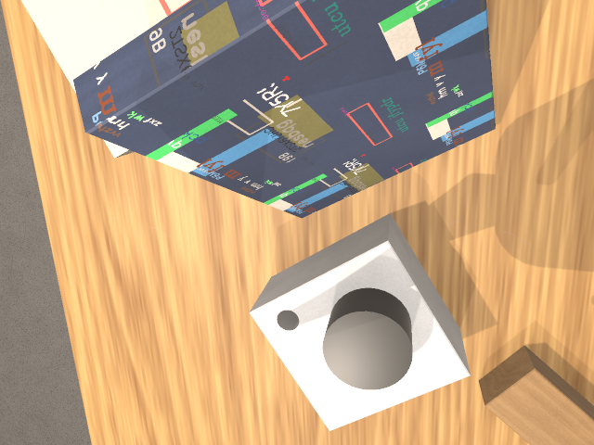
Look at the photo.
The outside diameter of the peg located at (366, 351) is 3 centimetres.
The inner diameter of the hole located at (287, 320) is 1 centimetre.
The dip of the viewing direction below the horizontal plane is 69 degrees.
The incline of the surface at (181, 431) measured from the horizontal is 0 degrees.
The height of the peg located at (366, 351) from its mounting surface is 2 centimetres.
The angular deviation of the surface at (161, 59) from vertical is 62 degrees.
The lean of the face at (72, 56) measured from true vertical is 90 degrees.
